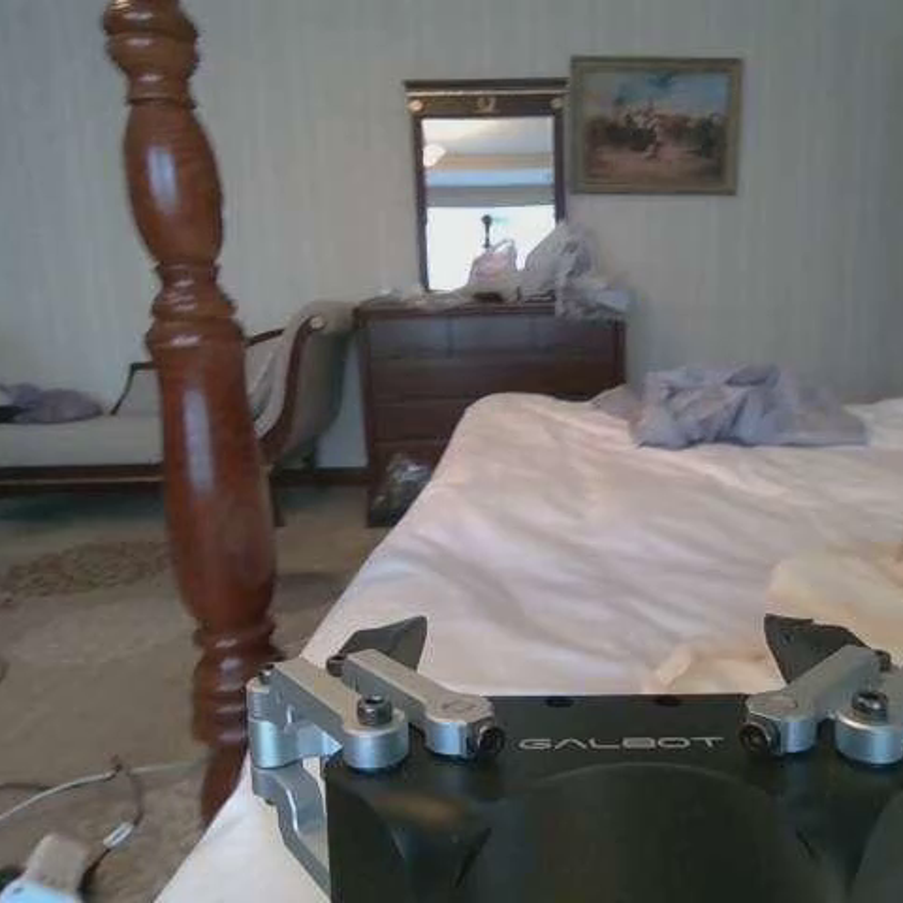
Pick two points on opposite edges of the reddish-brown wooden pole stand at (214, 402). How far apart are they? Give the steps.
Actual size ~ 7.3 cm
Opposite edges: (163, 409), (245, 399)
Size in the image = sqrt((245 - 163)**2 + (409 - 399)**2) = 83 px
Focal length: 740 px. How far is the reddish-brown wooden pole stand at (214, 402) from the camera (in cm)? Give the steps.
Depth = focal length * actual size / size in the image = 740 * 7.3 / 83 = 65.1 cm
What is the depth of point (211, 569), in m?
0.700
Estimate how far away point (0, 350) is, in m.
3.583
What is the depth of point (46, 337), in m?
3.583
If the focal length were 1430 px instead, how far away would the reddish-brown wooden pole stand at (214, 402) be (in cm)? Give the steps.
Depth = focal length * actual size / size in the image = 1430 * 7.3 / 83 = 125.8 cm
